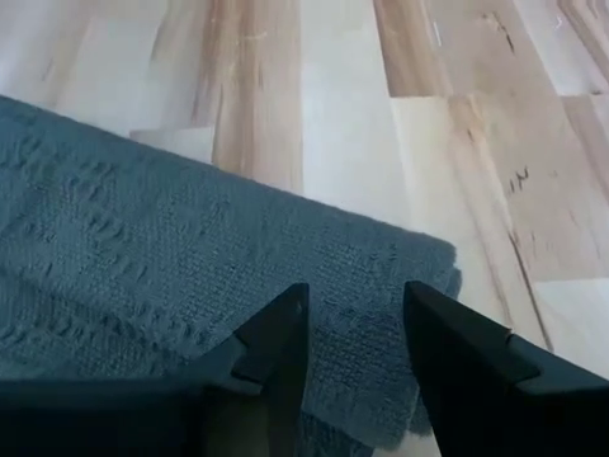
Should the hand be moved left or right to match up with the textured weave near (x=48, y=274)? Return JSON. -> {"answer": "left"}
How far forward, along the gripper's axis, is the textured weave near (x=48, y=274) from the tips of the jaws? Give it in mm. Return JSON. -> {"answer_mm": 22}
